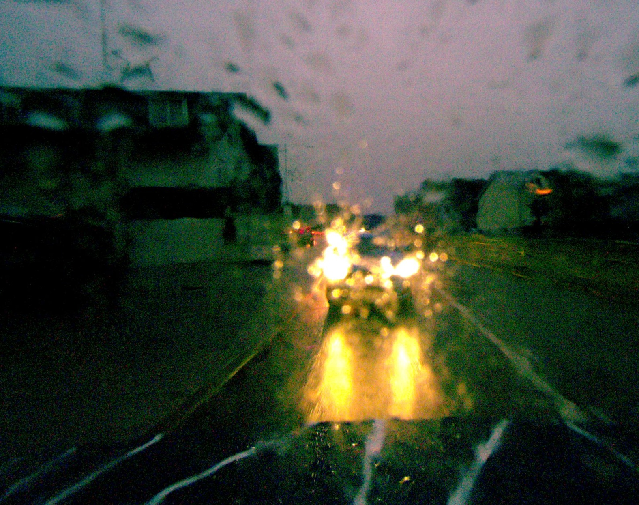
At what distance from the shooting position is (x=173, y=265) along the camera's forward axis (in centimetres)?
1854

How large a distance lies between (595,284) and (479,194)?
48.6 meters

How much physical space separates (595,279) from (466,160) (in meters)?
62.3

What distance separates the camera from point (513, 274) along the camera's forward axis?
11834 millimetres

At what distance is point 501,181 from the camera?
4721cm

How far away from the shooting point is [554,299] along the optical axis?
311 inches

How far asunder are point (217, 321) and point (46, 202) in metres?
19.2

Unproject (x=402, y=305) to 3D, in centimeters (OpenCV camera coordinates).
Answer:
(180, 112, 773)

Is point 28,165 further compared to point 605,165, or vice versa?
point 605,165

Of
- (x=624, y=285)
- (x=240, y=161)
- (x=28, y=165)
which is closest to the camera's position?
(x=624, y=285)

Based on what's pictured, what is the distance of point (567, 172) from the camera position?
123ft

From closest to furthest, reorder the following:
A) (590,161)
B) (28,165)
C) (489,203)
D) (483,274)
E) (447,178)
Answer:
(483,274) → (28,165) → (590,161) → (489,203) → (447,178)

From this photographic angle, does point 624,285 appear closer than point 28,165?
Yes

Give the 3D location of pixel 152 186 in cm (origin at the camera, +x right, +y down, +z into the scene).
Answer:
(-875, -359, 2154)

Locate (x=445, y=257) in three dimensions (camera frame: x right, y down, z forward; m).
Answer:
(7.06, 0.29, 19.70)

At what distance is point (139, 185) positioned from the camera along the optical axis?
21.6 meters

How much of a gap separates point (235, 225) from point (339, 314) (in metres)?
14.8

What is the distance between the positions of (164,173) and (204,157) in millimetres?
2274

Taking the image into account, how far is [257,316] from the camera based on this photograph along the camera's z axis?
26.0 feet

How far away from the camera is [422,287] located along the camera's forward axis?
34.2ft

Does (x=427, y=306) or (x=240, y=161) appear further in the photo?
(x=240, y=161)

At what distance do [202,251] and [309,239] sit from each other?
22.5 metres

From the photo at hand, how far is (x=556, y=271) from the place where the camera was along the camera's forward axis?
10.4m
